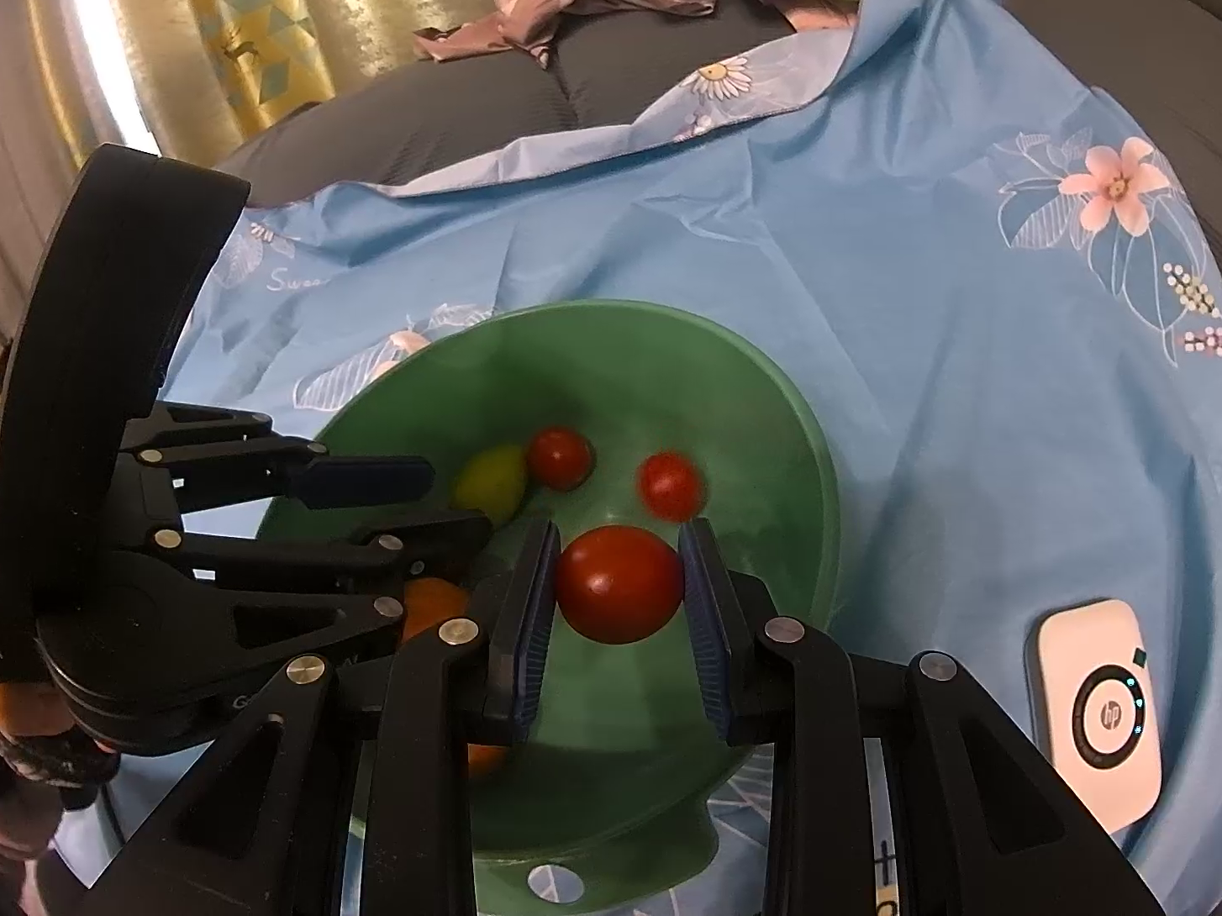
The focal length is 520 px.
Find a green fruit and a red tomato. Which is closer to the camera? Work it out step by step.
Green fruit: pixel (493, 481), depth ≈ 22.2 cm
Red tomato: pixel (619, 580), depth ≈ 10.3 cm
Compare the depths: 10.3 < 22.2
Closer to the camera: red tomato
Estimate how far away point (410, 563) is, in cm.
13.1
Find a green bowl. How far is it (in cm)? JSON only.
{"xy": [610, 785], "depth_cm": 13.2}
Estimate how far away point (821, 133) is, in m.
0.42
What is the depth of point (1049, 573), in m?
0.15
